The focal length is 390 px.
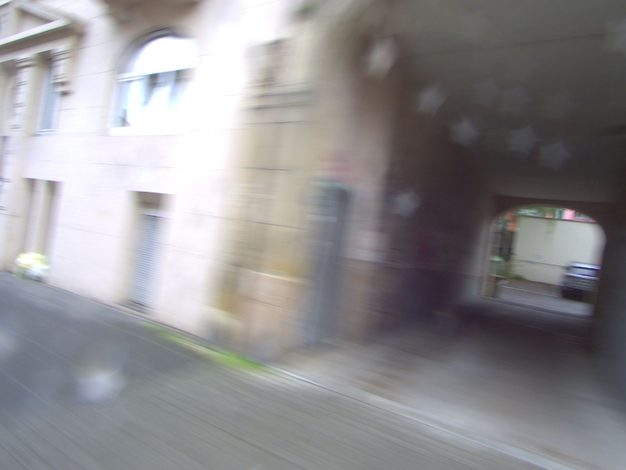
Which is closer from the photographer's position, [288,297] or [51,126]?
[288,297]

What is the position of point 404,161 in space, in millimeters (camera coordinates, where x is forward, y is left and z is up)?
(6754, -1621, 1243)

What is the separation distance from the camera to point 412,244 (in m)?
7.55

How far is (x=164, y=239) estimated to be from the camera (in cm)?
583

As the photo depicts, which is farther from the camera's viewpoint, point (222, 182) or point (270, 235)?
point (222, 182)

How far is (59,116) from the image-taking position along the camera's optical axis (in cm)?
798

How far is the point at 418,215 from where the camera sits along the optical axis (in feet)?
25.1

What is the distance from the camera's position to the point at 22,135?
8633 mm

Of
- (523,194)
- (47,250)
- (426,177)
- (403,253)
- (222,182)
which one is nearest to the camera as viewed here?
(222,182)

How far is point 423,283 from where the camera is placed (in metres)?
8.36

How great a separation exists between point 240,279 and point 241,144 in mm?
1598

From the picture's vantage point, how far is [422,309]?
28.0ft

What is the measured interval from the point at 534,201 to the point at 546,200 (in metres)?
0.40

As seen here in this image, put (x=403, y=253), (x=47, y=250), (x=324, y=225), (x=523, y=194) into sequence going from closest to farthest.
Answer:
(x=324, y=225) < (x=403, y=253) < (x=47, y=250) < (x=523, y=194)

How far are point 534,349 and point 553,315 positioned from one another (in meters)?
6.47

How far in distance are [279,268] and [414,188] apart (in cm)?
389

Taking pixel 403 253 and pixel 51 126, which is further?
pixel 51 126

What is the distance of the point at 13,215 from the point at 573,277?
22.3 meters

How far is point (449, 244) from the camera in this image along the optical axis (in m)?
9.84

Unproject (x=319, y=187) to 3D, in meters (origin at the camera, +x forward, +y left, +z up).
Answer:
(4.68, -0.09, 0.56)

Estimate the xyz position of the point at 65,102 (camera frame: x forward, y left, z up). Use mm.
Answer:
(7950, 4893, 2525)

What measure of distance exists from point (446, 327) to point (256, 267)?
488cm

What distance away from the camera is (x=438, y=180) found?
849 centimetres
